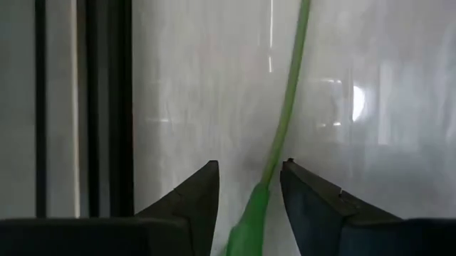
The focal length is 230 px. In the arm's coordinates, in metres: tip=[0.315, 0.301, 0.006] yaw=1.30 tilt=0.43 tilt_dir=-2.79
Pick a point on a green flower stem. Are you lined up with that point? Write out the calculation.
Green flower stem: pixel (284, 121)
Going straight down, the gripper lands at: (254, 166)
Gap right in the picture ~ 0.015 m
Gap up in the picture ~ 0.023 m
Picture right, in the arm's axes = (cos(yaw), sin(yaw)) = (cos(1.30), sin(1.30)) = (0.267, 0.964)
Picture up, in the arm's axes = (-sin(yaw), cos(yaw)) = (-0.964, 0.267)
Move = gap right * picture right + gap up * picture up = 0.015 * (0.267, 0.964) + 0.023 * (-0.964, 0.267) = (-0.018, 0.021) m
Goal = tip + move = (0.315, 0.301) + (-0.018, 0.021) = (0.297, 0.322) m
Length of the move = sqrt((-0.018)**2 + 0.021**2) = 0.028 m
Lined up (within 0.02 m)? 0.028 >= 0.02, so no
